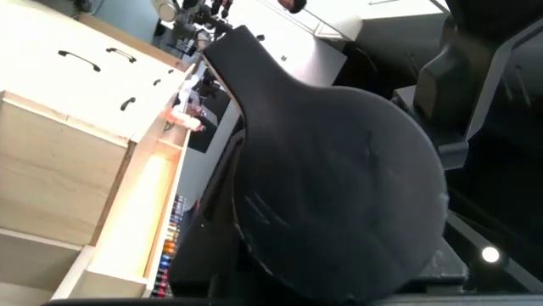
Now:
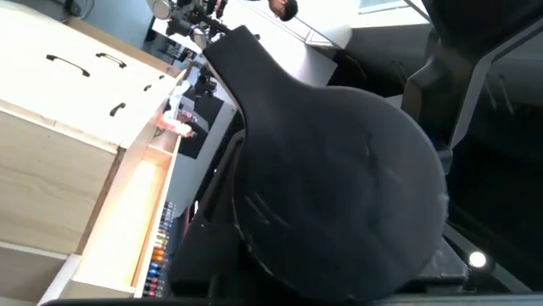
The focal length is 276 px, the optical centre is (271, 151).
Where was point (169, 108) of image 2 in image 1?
[178, 102]
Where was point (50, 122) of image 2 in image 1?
[63, 117]
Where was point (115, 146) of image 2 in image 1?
[126, 140]
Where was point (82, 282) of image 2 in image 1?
[96, 273]
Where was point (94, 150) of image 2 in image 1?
[106, 143]
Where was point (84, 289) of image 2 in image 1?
[98, 279]
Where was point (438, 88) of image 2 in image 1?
[454, 78]
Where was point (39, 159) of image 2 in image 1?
[53, 153]
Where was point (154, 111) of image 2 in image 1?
[164, 106]
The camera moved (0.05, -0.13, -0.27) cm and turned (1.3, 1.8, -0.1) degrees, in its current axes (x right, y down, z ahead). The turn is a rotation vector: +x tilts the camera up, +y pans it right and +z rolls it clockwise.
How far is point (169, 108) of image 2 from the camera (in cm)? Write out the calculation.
In image 1: (178, 102)
Lens distortion: small
Without the rotation = (178, 102) rotated by (-1.3, -1.8, 0.1) degrees = (169, 108)
Parallax in x = 169 − 169 = 0 px, too small to triangulate
Depth ≈ 139.0 cm
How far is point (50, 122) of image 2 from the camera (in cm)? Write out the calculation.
In image 1: (63, 117)
Lens distortion: small
Without the rotation = (63, 117) rotated by (-1.3, -1.8, 0.1) degrees = (50, 122)
Parallax in x = 50 − 50 = 0 px, too small to triangulate
Depth ≈ 59.4 cm
